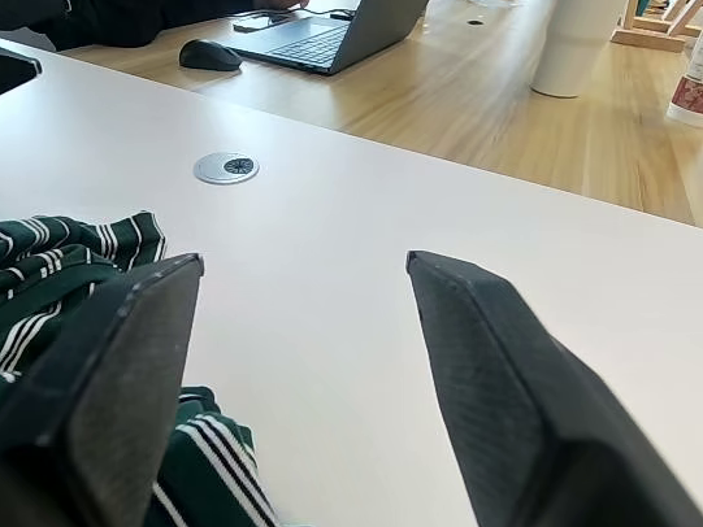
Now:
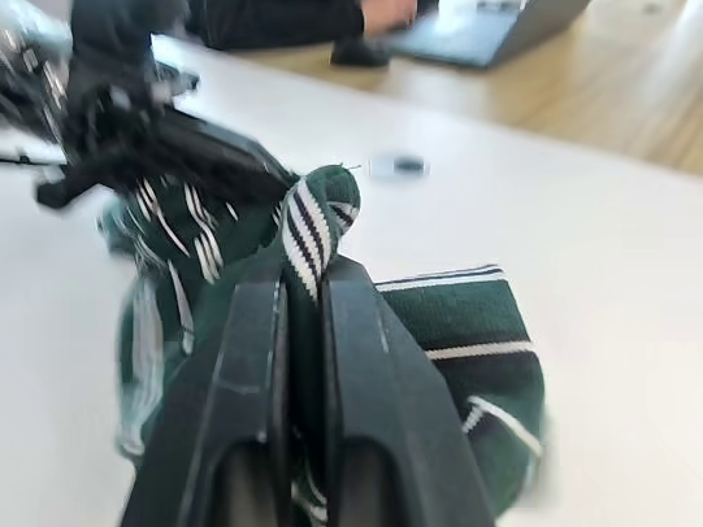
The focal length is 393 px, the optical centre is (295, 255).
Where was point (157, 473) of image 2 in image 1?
on the gripper
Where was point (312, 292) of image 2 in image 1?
moved
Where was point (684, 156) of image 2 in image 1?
[476, 151]
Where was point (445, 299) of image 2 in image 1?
moved
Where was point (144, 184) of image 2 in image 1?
moved
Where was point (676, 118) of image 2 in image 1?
[477, 119]
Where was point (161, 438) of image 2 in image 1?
on the gripper
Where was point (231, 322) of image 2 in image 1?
on the gripper
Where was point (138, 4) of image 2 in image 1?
out of view
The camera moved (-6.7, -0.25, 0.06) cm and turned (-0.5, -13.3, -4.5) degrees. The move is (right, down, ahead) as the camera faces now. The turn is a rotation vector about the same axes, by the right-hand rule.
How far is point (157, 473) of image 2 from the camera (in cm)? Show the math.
Same point in image 1: it moves with the camera, so can't triangulate
Depth by eye ≈ 5.4 cm
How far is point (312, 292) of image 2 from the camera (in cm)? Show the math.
Same point in image 1: it moved, so can't triangulate
Depth by eye ≈ 7.8 cm
